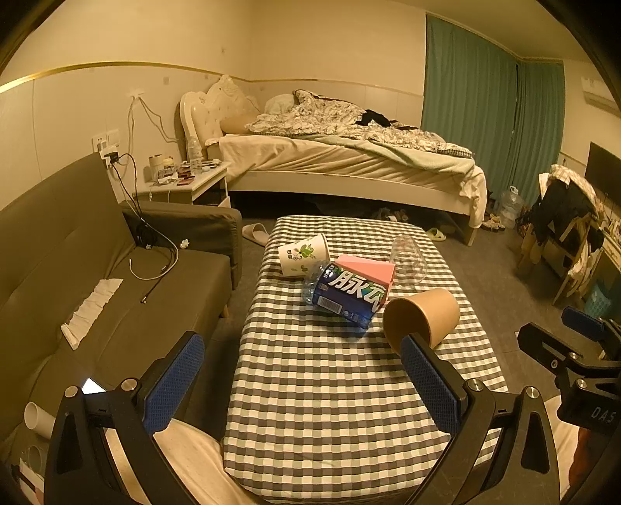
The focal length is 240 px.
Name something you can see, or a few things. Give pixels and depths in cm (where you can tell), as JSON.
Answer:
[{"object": "bedside table", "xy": [202, 180], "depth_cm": 103.3}, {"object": "grey sofa", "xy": [78, 272]}, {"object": "bed", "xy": [349, 163], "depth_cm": 135.0}]

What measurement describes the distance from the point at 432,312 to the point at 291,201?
163.7 cm

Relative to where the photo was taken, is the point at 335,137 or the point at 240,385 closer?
the point at 240,385

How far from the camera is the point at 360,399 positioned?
0.816ft

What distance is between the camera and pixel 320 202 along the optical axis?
1749 mm

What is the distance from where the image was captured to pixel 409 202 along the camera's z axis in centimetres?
142.2

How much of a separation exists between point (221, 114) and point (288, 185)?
87.5 centimetres

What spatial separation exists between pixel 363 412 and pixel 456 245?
69.18 inches

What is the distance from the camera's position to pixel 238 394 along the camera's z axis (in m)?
0.248

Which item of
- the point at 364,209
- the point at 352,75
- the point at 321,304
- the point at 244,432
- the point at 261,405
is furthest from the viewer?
the point at 352,75

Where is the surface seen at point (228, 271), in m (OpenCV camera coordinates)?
(-0.270, 0.019, 0.845)

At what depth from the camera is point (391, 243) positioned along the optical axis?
0.529 metres

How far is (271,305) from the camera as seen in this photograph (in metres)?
0.365

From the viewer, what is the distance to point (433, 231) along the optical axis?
1599 mm

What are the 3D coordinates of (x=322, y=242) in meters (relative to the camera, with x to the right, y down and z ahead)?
(0.034, -0.038, 0.388)

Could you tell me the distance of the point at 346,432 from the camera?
215 mm

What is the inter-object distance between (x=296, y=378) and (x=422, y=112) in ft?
10.426

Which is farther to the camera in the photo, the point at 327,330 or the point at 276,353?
the point at 327,330
